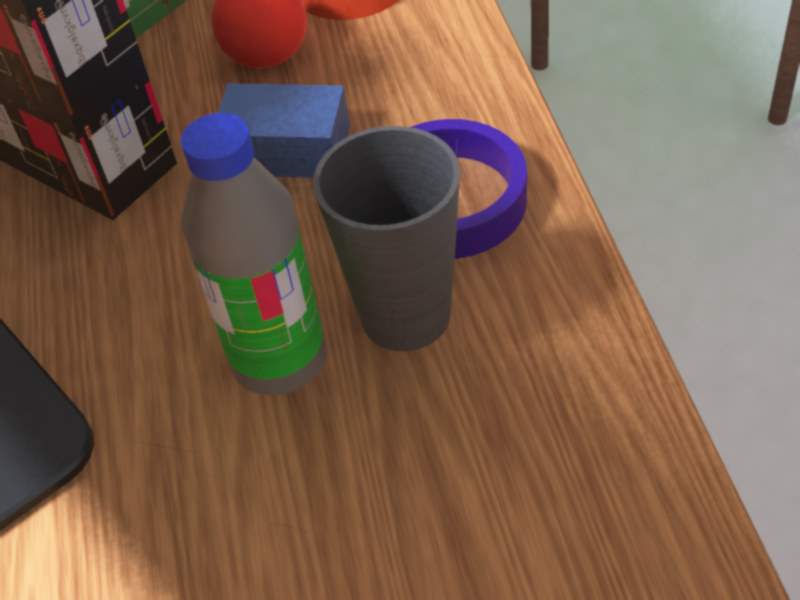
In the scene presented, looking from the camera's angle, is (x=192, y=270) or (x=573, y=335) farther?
(x=192, y=270)

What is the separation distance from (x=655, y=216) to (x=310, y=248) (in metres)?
1.03

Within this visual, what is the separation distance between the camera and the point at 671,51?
1830 mm

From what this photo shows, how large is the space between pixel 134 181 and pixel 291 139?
0.335 feet

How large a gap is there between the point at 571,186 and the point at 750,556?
0.25 meters

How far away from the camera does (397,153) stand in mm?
580

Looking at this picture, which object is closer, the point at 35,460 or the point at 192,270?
the point at 35,460

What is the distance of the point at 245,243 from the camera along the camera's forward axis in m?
0.52

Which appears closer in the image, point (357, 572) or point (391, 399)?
point (357, 572)

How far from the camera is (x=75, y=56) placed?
2.036 feet

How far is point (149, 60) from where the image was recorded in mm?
800

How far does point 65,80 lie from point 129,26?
51mm

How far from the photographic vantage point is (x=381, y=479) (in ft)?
1.86

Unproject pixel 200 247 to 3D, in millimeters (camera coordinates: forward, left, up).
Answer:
(523, 92, 24)

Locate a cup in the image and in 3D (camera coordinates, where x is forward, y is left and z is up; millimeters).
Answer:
(400,255), at (544, 0, 21)

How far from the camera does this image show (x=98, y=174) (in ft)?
2.21

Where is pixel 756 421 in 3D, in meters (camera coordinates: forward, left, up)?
(1.378, -0.431, -0.147)

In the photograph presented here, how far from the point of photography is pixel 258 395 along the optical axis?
607mm
